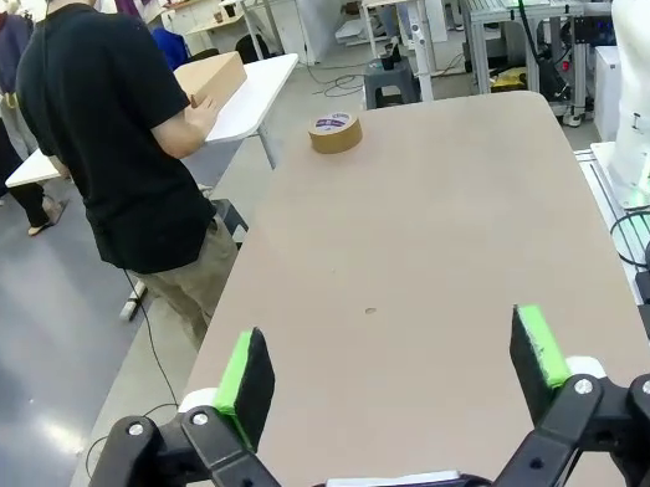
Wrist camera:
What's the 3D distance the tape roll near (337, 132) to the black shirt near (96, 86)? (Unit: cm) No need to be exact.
Around 47 cm, point to point.

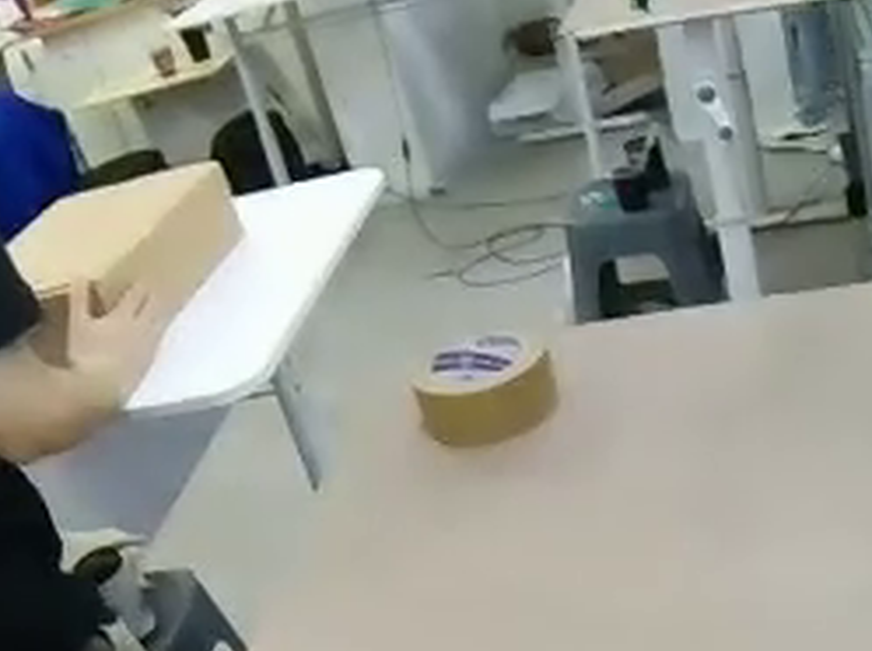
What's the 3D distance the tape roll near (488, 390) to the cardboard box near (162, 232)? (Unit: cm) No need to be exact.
Around 61 cm, point to point.

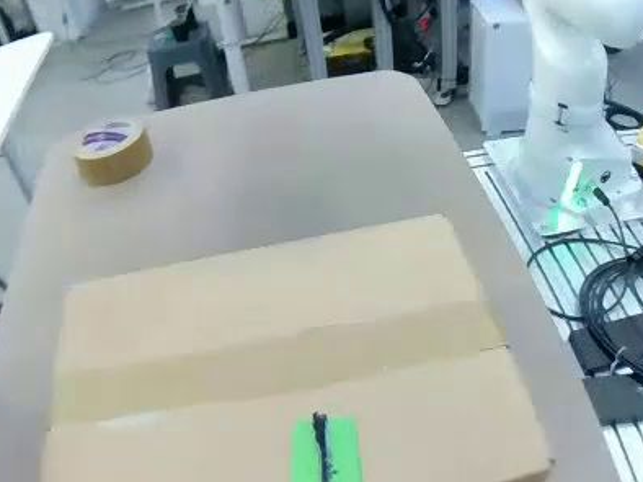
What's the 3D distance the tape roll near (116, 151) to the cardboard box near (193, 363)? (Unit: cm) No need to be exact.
Around 42 cm, point to point.

